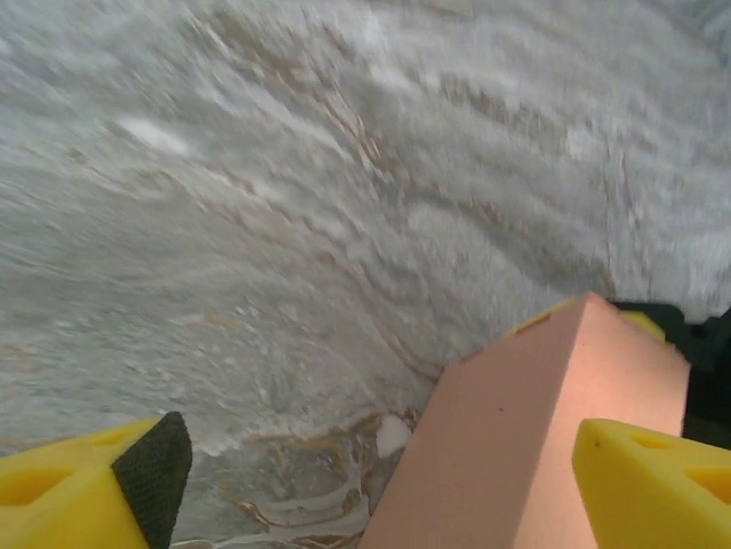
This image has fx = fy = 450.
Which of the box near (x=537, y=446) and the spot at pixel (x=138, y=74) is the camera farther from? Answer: The spot at pixel (x=138, y=74).
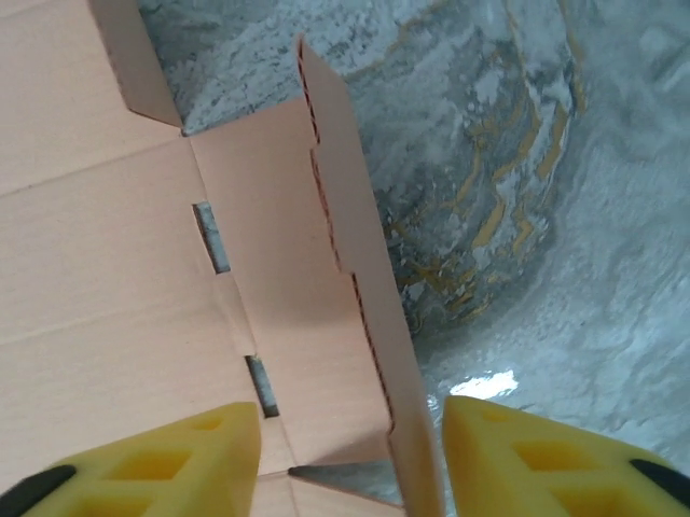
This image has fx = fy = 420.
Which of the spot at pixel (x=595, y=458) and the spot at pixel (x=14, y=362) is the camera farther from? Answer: The spot at pixel (x=14, y=362).
